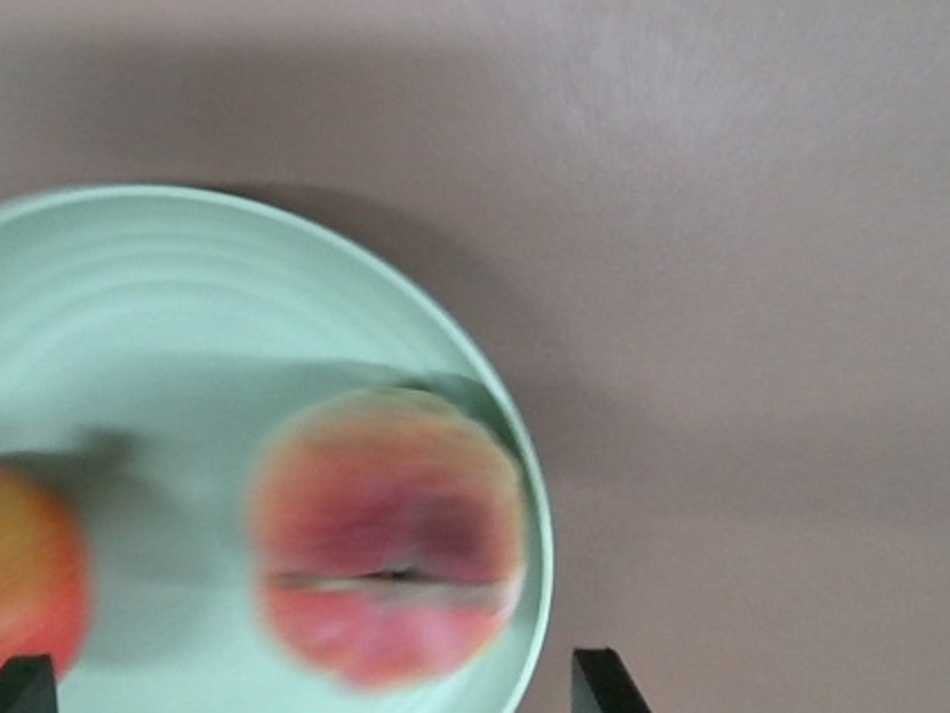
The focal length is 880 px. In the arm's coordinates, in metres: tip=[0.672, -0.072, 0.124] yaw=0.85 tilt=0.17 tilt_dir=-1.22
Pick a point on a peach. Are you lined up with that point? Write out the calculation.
Peach: at (384, 504)
Spot straight below the gripper: (348, 520)
Error right in the picture ≈ 0.009 m
Error up in the picture ≈ 0.004 m
Picture right, in the arm's axes = (cos(yaw), sin(yaw)) = (cos(0.85), sin(0.85)) = (0.660, 0.751)
Picture up, in the arm's axes = (-sin(yaw), cos(yaw)) = (-0.751, 0.660)
Move = error right * picture right + error up * picture up = 0.009 * (0.660, 0.751) + 0.004 * (-0.751, 0.660) = (0.003, 0.009) m
Goal = tip + move = (0.672, -0.072) + (0.003, 0.009) = (0.675, -0.063) m
Distance to move = sqrt(0.003^2 + 0.009^2) = 0.009 m
Lined up (within 0.02 m)? 0.009 < 0.02, so yes
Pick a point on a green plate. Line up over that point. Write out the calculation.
Green plate: at (113, 337)
Spot straight below the gripper: (348, 520)
Error right in the picture ≈ -0.078 m
Error up in the picture ≈ 0.034 m
Picture right, in the arm's axes = (cos(yaw), sin(yaw)) = (cos(0.85), sin(0.85)) = (0.660, 0.751)
Picture up, in the arm's axes = (-sin(yaw), cos(yaw)) = (-0.751, 0.660)
Move = error right * picture right + error up * picture up = -0.078 * (0.660, 0.751) + 0.034 * (-0.751, 0.660) = (-0.077, -0.036) m
Goal = tip + move = (0.672, -0.072) + (-0.077, -0.036) = (0.595, -0.108) m
Distance to move = sqrt((-0.077)^2 + (-0.036)^2) = 0.085 m
Lined up already (within 0.02 m)? 0.085 >= 0.02, so no
